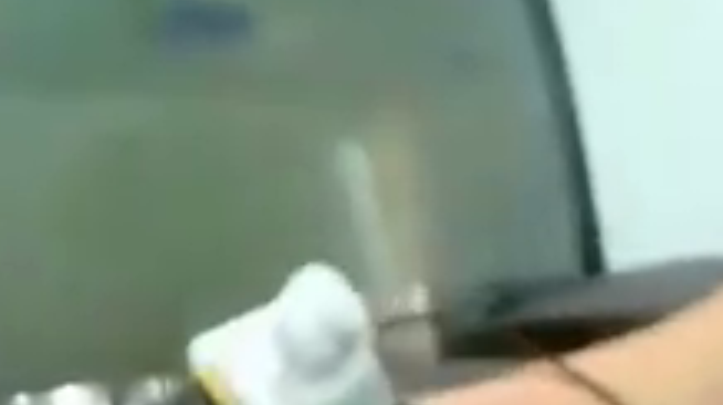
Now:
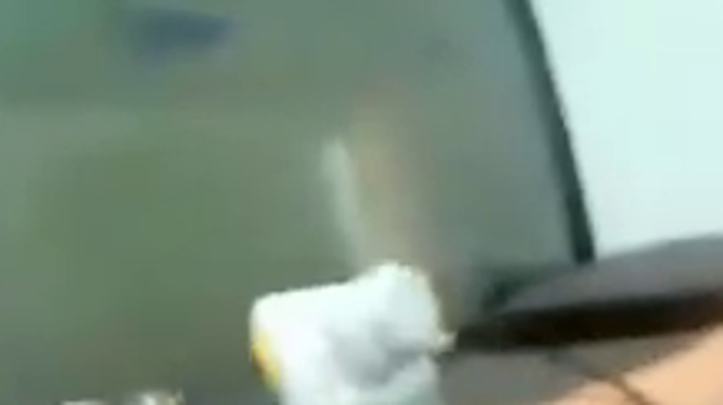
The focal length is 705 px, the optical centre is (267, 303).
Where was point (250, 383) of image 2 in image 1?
hidden
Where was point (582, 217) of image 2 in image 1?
[593, 232]
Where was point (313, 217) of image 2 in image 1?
[329, 215]
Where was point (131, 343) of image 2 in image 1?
[143, 328]
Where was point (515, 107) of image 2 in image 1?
[534, 119]
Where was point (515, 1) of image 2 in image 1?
[539, 13]
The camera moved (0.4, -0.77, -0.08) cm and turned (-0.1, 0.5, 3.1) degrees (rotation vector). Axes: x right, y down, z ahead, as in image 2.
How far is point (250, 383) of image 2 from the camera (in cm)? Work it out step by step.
In image 1: hidden, so can't triangulate
Depth ~ 98.3 cm
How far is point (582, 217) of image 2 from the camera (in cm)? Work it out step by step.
In image 1: (593, 232)
Lens distortion: too large to triangulate
Depth ~ 158.6 cm
